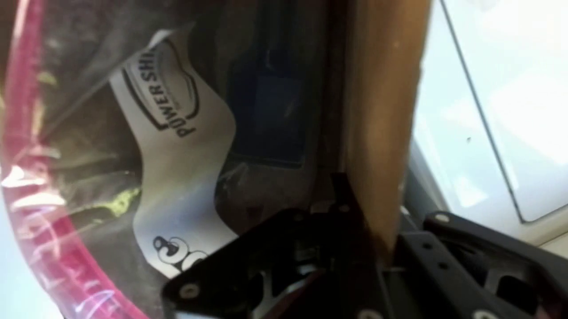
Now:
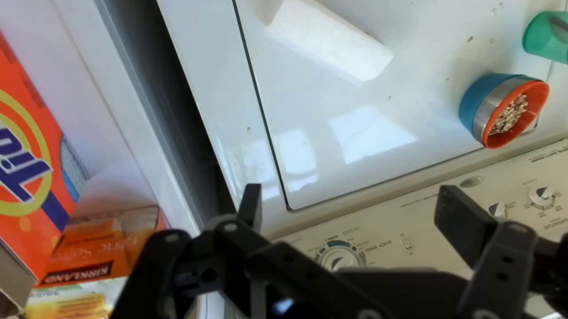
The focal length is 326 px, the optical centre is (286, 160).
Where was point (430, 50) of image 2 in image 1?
out of view
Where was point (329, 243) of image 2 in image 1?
out of view
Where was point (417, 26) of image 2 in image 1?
out of view
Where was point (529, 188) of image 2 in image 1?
out of view
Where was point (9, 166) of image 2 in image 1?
hidden
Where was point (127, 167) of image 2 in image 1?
hidden
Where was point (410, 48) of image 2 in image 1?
out of view
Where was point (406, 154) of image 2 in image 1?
out of view
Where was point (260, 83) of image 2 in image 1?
[482, 85]
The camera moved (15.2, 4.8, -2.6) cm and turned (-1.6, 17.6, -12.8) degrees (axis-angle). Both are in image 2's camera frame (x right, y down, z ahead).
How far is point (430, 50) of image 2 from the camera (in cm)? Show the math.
Match in image 1: out of view, so can't triangulate
Depth by eye: about 48.0 cm
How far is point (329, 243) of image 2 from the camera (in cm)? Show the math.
Match in image 1: out of view, so can't triangulate
Depth by eye: about 55.4 cm
